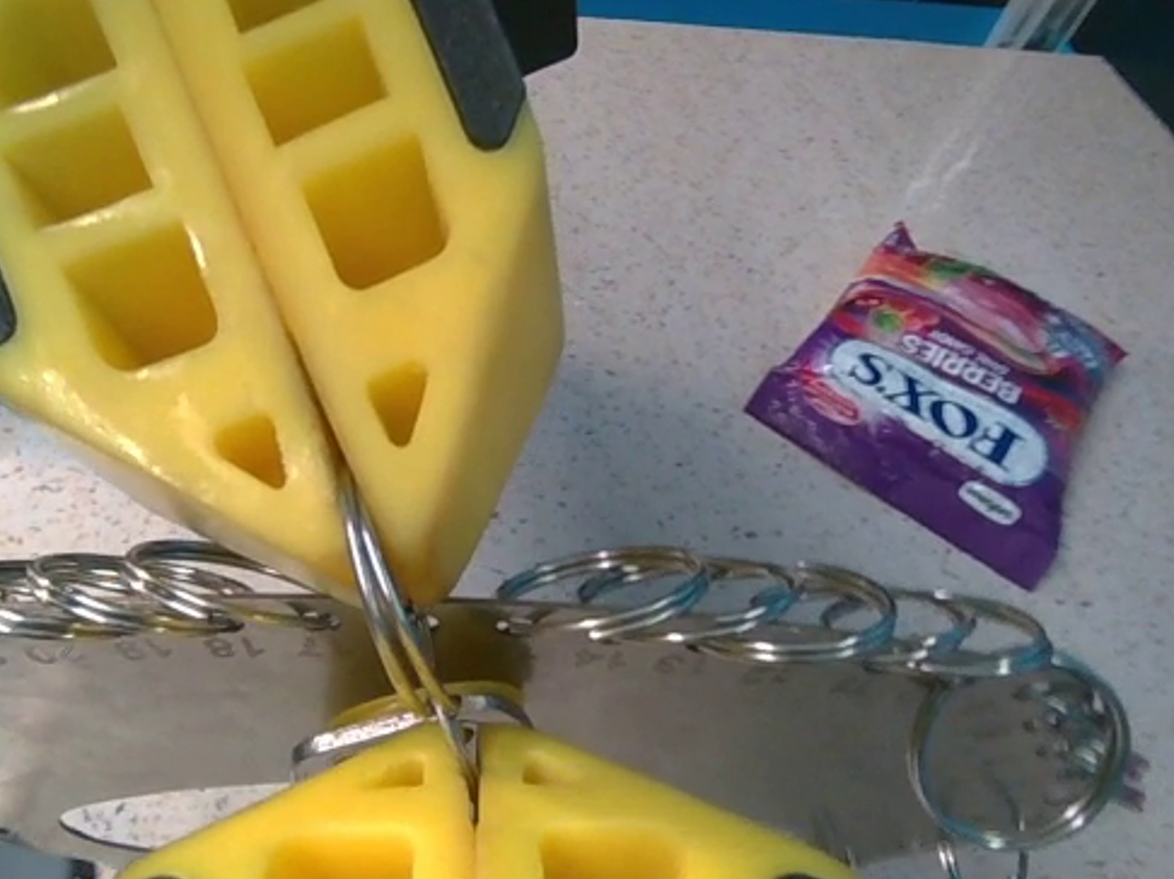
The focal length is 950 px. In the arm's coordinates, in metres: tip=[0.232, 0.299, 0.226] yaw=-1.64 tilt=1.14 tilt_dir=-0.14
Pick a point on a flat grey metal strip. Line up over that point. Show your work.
Flat grey metal strip: at (170, 701)
Spot straight below the gripper: below the image
Error right in the image ~ -0.033 m
Error up in the image ~ 0.013 m
Image right, in the arm's axes = (cos(yaw), sin(yaw)) = (cos(-1.64), sin(-1.64)) = (-0.069, -0.998)
Image up, in the arm's axes = (-sin(yaw), cos(yaw)) = (0.998, -0.069)
Move = error right * image right + error up * image up = -0.033 * (-0.069, -0.998) + 0.013 * (0.998, -0.069) = (0.015, 0.032) m
Target = tip + move = (0.232, 0.299) + (0.015, 0.032) = (0.247, 0.331) m
Length of the move = sqrt(0.015**2 + 0.032**2) = 0.035 m
Lined up to begin with (within 0.02 m)? 0.035 >= 0.02, so no
